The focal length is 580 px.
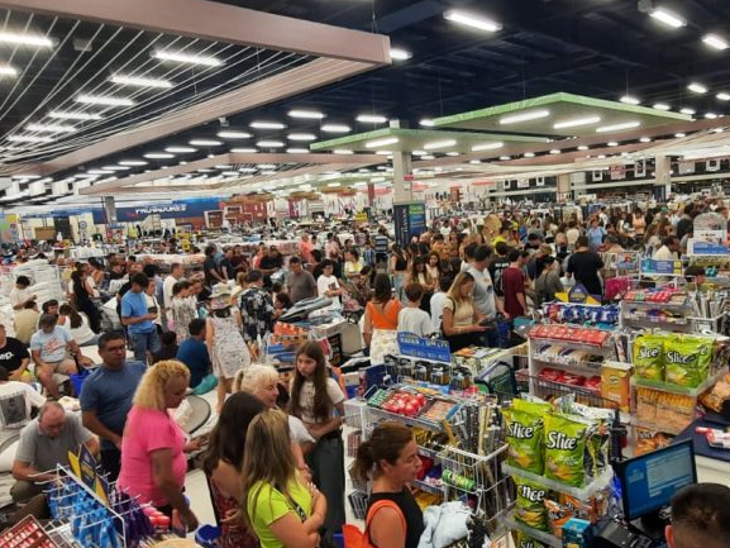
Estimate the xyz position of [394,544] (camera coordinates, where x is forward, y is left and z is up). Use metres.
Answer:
(2.24, -0.12, -1.06)

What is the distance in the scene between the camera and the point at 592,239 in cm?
1295

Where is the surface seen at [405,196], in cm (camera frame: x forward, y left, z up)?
(1760, -127, 232)

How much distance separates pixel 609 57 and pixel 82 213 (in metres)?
32.9

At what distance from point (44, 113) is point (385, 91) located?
8060 millimetres

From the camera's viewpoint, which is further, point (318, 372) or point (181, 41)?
point (181, 41)

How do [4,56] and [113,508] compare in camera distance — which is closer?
[113,508]

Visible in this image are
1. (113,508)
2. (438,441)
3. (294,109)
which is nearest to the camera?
(113,508)

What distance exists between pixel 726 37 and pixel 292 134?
14.2 m

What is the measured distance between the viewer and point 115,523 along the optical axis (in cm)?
233

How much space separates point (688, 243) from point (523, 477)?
29.6ft

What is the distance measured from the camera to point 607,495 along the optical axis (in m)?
2.77

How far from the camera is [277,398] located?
4085mm

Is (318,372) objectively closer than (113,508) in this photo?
No

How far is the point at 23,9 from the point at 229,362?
11.9 ft

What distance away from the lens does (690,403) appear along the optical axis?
12.9ft

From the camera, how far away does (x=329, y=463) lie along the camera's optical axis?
3.60 m

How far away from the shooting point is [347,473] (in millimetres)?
5280

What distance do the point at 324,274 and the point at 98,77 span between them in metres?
4.61

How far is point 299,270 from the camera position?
8956 mm

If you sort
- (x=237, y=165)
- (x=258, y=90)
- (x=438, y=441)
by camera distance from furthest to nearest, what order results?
(x=237, y=165) > (x=258, y=90) > (x=438, y=441)

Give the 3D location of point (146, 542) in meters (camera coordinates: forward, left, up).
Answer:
(2.42, 0.91, -1.12)

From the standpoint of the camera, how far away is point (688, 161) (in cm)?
3987
